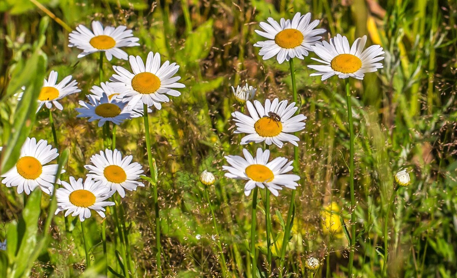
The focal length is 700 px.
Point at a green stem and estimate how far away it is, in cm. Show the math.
Pixel: (296, 168)
Opposite edges: (279, 270), (292, 60)
Size in the image = sqrt((292 - 279)**2 + (270 - 60)**2) = 210 px
Physical size ~ 13.8 cm
Depth = focal length * physical size / size in the image = 700 * 13.8 / 210 = 46.0 cm
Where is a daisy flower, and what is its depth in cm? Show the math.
Pixel: (346, 58)
Opposite edges: (311, 58), (383, 56)
Size in the image = sqrt((383 - 311)**2 + (58 - 56)**2) = 72 px
Physical size ~ 4.8 cm
Depth = focal length * physical size / size in the image = 700 * 4.8 / 72 = 46.7 cm
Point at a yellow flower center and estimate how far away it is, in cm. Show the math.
Pixel: (345, 63)
Opposite edges: (329, 63), (361, 63)
Size in the image = 361 - 329 = 32 px
Physical size ~ 2.1 cm
Depth = focal length * physical size / size in the image = 700 * 2.1 / 32 = 45.9 cm
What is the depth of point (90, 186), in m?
0.48
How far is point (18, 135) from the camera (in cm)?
34.1
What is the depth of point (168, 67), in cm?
48.6
